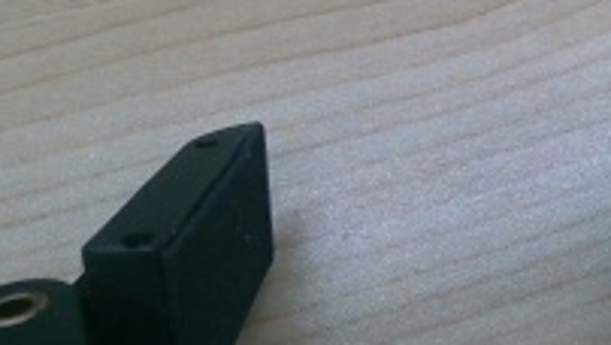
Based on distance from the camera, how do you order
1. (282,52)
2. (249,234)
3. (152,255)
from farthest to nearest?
1. (282,52)
2. (249,234)
3. (152,255)

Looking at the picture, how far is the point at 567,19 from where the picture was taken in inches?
4.81

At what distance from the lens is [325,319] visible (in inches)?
4.14

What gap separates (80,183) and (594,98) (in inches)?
3.67

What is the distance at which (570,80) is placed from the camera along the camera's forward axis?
116 millimetres

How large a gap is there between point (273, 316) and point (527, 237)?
0.043 m

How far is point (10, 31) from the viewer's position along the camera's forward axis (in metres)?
0.139

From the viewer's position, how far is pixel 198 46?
0.131m

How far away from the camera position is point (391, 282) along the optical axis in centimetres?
10.6

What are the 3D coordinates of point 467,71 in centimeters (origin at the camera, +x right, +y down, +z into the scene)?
(3.1, -1.9, 12.0)

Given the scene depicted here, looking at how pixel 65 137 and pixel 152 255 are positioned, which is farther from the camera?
pixel 65 137

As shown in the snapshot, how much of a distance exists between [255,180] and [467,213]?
40mm

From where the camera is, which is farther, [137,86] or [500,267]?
[137,86]

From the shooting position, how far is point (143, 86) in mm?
129

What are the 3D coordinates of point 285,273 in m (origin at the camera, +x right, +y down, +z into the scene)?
(-0.003, 0.016, 0.109)

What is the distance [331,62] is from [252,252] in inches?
1.99

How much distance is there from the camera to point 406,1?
0.424ft

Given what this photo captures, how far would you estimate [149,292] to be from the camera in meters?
0.068

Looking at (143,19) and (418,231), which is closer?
(418,231)

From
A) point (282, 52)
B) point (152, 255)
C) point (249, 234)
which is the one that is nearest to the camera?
point (152, 255)

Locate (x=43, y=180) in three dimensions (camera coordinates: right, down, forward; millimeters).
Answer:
(-44, 1, 123)

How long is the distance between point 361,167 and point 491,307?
1.28 inches

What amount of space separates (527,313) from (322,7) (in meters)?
0.071
